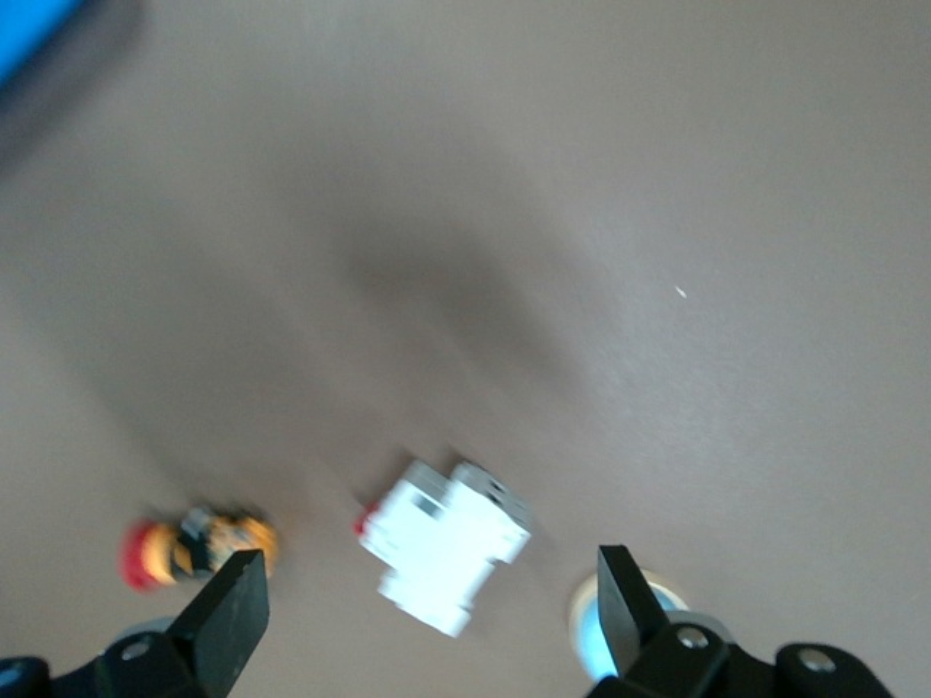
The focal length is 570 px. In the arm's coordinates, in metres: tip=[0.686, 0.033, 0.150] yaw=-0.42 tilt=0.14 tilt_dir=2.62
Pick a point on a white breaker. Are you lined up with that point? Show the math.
White breaker: pixel (441, 531)
Going straight down, the gripper lands at: (483, 430)
Gap right in the image ~ -0.019 m
Gap up in the image ~ -0.045 m
Image right, in the arm's axes = (cos(yaw), sin(yaw)) = (cos(-0.42), sin(-0.42)) = (0.913, -0.408)
Image up, in the arm's axes = (-sin(yaw), cos(yaw)) = (0.408, 0.913)
Move = gap right * image right + gap up * image up = -0.019 * (0.913, -0.408) + (-0.045) * (0.408, 0.913) = (-0.036, -0.033) m
Goal = tip + move = (0.686, 0.033) + (-0.036, -0.033) = (0.650, 0.000) m
Distance to move = sqrt((-0.036)**2 + (-0.033)**2) = 0.049 m
Lined up (within 0.02 m)? 0.049 >= 0.02, so no
